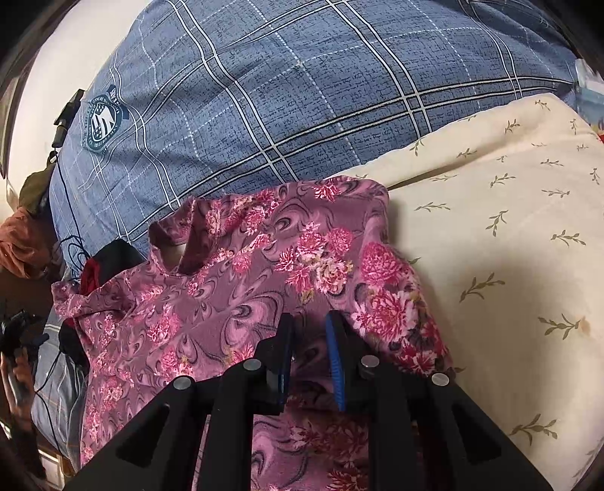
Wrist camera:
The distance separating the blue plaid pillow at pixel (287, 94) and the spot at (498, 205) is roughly 204mm.
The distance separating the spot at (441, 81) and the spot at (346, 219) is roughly 171mm.
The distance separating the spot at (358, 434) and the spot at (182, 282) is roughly 256mm.
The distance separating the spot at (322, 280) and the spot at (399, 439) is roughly 98mm.
